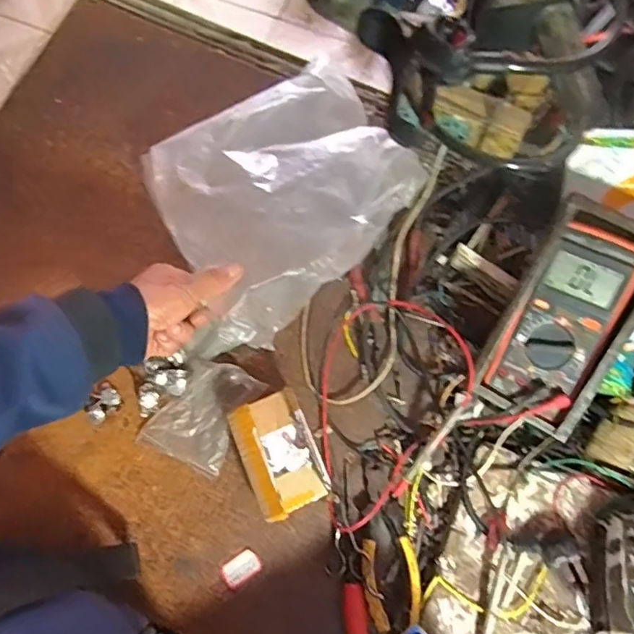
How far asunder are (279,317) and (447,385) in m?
0.195

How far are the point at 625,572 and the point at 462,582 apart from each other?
143mm

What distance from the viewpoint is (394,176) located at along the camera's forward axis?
0.591m

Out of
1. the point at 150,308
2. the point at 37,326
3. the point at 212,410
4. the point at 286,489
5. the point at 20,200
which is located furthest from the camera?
the point at 20,200

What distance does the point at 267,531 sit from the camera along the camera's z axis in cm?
58.0

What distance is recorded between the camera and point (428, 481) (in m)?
0.587

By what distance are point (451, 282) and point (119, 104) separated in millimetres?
454

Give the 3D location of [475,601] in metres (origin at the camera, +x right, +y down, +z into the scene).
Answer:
(0.151, 0.271, 0.536)

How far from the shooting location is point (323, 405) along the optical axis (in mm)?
600

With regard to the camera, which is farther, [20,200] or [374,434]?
[20,200]

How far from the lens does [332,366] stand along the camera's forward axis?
61.6 centimetres

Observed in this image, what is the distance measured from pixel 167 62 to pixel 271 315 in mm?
367

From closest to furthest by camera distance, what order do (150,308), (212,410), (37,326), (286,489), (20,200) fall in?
(37,326) → (150,308) → (286,489) → (212,410) → (20,200)

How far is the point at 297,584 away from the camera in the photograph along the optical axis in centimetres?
56.3

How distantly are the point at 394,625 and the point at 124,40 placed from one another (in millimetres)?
739

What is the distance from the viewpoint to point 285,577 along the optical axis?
22.30 inches

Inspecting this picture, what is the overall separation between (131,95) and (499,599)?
27.22 inches

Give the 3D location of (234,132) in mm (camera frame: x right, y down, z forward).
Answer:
(-85, -191, 589)

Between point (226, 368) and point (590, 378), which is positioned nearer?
point (590, 378)

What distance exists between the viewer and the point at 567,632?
1.742 ft

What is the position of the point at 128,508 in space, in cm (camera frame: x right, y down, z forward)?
(-19.3, 19.6, 57.9)

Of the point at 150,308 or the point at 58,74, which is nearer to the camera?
the point at 150,308

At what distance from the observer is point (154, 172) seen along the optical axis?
1.982 ft
